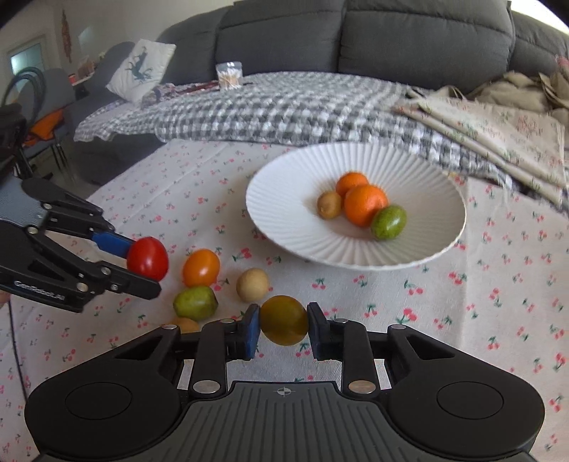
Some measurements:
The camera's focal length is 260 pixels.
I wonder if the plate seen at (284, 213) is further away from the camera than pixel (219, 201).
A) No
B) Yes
A) No

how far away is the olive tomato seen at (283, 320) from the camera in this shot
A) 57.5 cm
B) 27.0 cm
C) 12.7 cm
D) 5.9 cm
C) 12.7 cm

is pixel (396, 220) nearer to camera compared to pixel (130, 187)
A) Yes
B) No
A) Yes

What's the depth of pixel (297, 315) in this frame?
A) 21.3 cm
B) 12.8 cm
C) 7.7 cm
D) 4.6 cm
B) 12.8 cm

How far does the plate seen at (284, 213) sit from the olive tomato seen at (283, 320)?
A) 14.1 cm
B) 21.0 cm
A) 14.1 cm

